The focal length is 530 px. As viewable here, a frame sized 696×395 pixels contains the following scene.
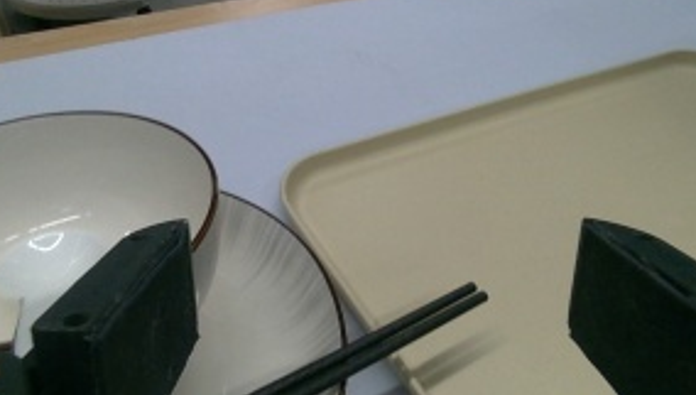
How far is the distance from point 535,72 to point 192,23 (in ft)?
0.987

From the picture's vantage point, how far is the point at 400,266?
0.251 meters

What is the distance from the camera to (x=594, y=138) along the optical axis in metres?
0.346

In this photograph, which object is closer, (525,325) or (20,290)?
(20,290)

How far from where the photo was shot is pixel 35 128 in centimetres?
20.4

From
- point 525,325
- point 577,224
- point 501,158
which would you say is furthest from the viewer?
point 501,158

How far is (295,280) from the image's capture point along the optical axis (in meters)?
0.217

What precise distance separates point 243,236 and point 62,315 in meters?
0.169

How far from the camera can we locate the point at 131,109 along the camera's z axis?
34.3cm

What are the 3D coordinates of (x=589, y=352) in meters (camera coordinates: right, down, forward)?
(0.042, 0.027, 0.092)

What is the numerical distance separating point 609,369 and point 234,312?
16.1cm

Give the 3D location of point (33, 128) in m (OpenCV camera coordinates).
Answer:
(-0.123, -0.027, 0.203)

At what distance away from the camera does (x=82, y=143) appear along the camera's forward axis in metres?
0.210

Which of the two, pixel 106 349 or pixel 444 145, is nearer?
pixel 106 349

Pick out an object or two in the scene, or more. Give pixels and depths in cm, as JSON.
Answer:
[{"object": "chopsticks", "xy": [349, 354], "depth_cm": 17.6}]

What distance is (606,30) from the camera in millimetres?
481

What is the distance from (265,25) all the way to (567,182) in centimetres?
27.5

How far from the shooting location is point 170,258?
8.4 centimetres
